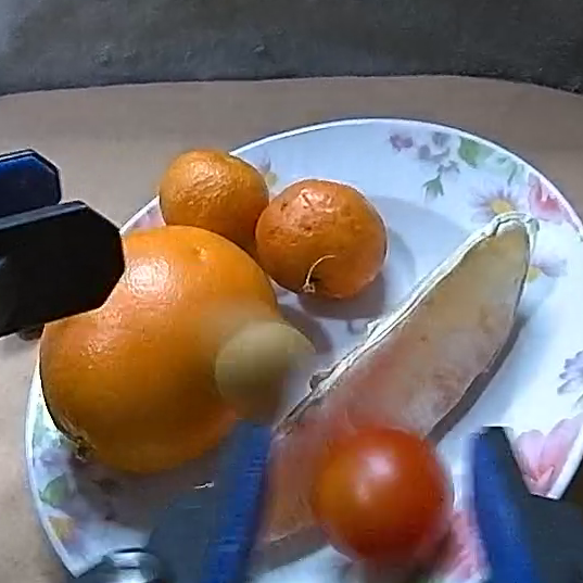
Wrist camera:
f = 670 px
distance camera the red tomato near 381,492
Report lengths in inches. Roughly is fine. Somewhere near 5 in.
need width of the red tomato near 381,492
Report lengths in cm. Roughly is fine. 3 cm wide.
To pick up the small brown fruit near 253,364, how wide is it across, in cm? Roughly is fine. My estimate is 2 cm.
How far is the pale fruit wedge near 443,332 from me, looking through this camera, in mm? 165 mm.
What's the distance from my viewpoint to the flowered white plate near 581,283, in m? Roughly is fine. I'd estimate 0.17 m.
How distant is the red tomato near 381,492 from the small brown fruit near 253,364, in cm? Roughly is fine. They're about 5 cm apart.
